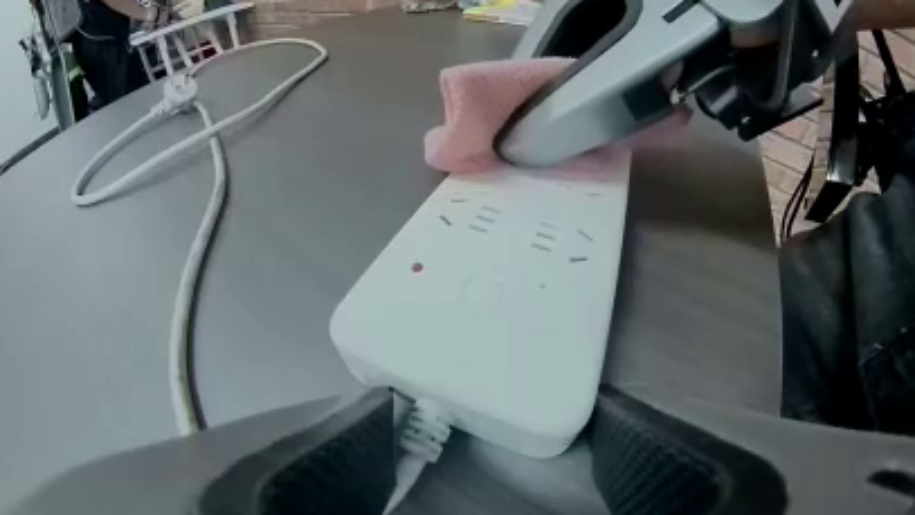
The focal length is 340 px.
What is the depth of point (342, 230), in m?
0.170
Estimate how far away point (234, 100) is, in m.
0.313
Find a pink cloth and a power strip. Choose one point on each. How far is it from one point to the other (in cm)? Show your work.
Pink cloth: at (482, 95), depth ~ 13.0 cm
Power strip: at (482, 311), depth ~ 10.5 cm
Offset in the image plane ~ 7.9 cm
Depth offset = 13.0 - 10.5 = 2.5 cm
Total distance = sqrt(offset in the image plane**2 + depth offset**2) = sqrt(7.9**2 + 2.5**2) = 8.3 cm
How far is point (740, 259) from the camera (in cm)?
16.5
